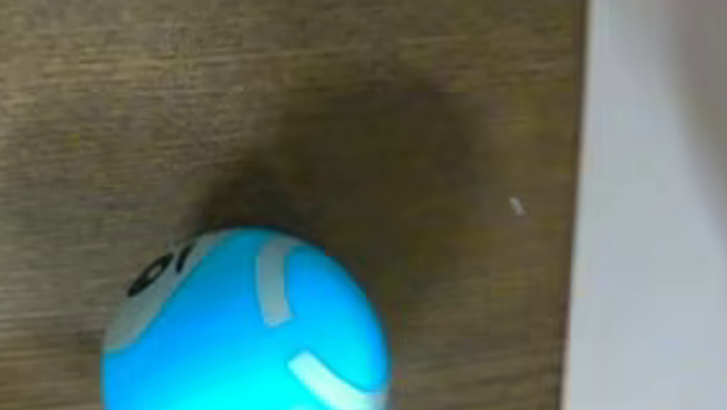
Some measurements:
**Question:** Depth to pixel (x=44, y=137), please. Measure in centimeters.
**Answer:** 19.7 cm

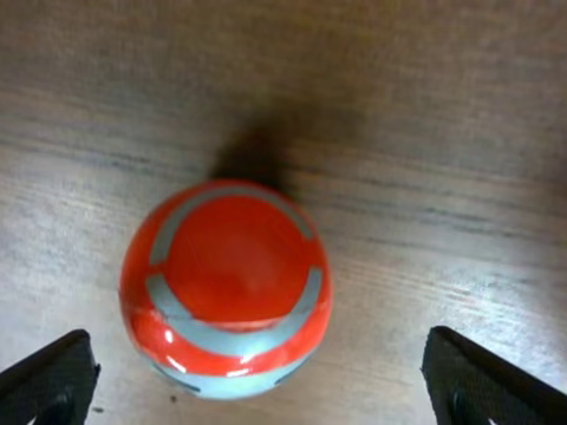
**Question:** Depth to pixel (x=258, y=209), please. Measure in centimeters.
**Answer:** 9.5 cm

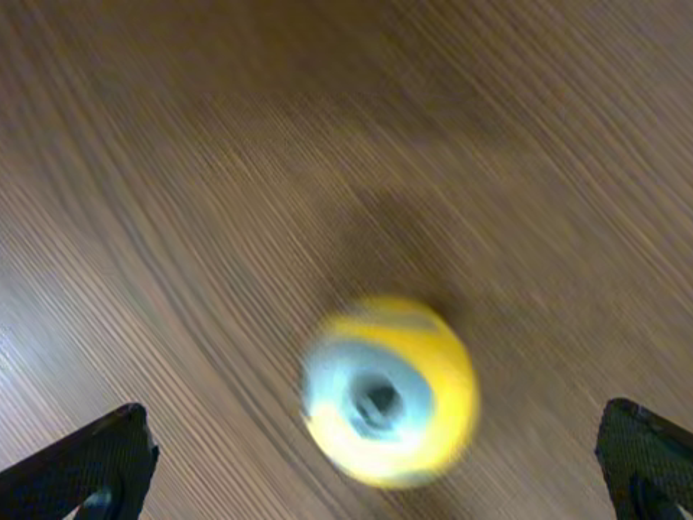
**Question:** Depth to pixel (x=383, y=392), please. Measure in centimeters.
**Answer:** 13.7 cm

